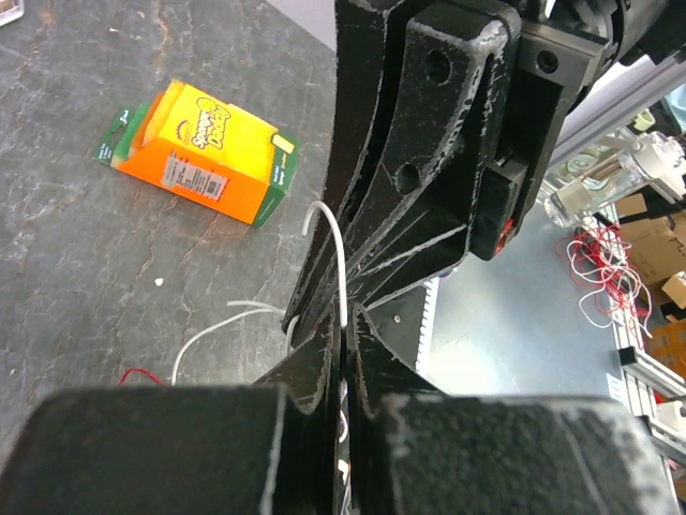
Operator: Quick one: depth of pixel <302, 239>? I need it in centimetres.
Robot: 44.7 cm.
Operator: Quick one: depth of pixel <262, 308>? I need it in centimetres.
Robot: 38.6 cm.
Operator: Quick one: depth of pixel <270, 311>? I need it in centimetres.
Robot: 38.9 cm.
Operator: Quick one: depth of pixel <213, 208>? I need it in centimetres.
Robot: 40.1 cm.
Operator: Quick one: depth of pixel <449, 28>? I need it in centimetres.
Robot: 9.8 cm.
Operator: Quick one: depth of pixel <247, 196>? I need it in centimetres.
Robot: 38.3 cm.
